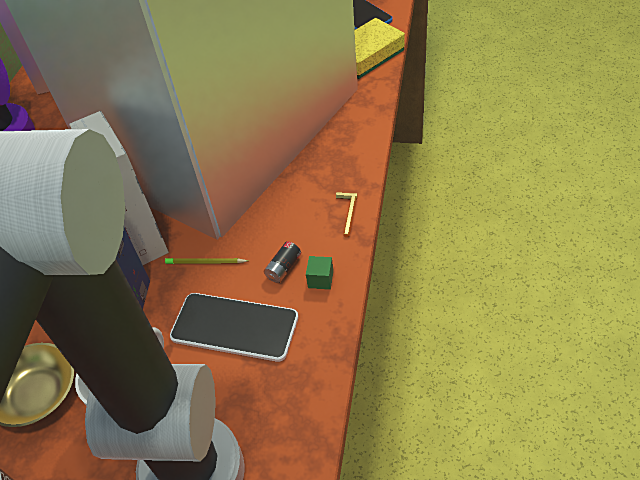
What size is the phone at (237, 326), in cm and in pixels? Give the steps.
Physical size ≈ 14.6 cm
Endpoints: (178, 316), (292, 336)
Size in pixels = sqrt((292 - 178)^2 + (336 - 316)^2) = 116 px
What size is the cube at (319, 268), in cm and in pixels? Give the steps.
Physical size ≈ 3.9 cm
Endpoints: (318, 288), (320, 257)
Size in pixels = sqrt((320 - 318)^2 + (288 - 257)^2) = 31 px
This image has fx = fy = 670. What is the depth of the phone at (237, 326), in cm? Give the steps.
Distance = focal length * physical size / size in pixels = 670 * 14.6 / 116 = 84.3 cm
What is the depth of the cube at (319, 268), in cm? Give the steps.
Distance = focal length * physical size / size in pixels = 670 * 3.9 / 31 = 84.3 cm
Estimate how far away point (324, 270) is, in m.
0.82
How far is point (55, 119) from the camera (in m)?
1.10
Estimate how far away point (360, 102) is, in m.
1.06
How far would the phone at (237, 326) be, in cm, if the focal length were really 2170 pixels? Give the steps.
Distance = focal length * physical size / size in pixels = 2170 * 14.6 / 116 = 273.1 cm
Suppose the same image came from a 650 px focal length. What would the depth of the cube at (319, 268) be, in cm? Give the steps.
Distance = focal length * physical size / size in pixels = 650 * 3.9 / 31 = 81.8 cm
